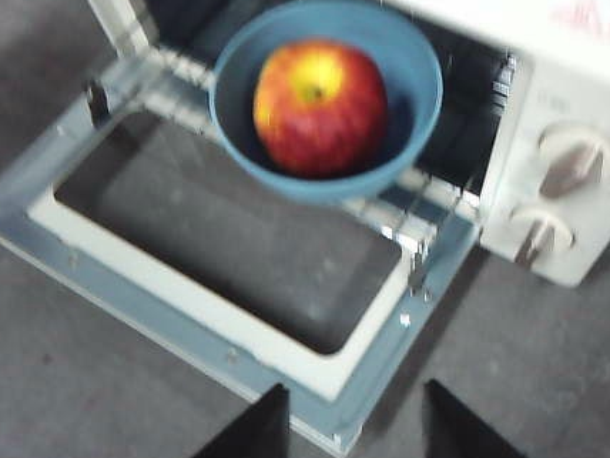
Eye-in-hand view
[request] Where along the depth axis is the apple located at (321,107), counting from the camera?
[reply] About 32.8 cm
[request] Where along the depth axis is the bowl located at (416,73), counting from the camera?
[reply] About 33.6 cm
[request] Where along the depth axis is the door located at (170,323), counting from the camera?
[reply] About 38.9 cm
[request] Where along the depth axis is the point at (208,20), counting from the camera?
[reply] About 47.3 cm
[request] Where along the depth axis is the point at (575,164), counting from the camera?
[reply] About 26.4 cm
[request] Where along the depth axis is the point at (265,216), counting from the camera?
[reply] About 45.5 cm
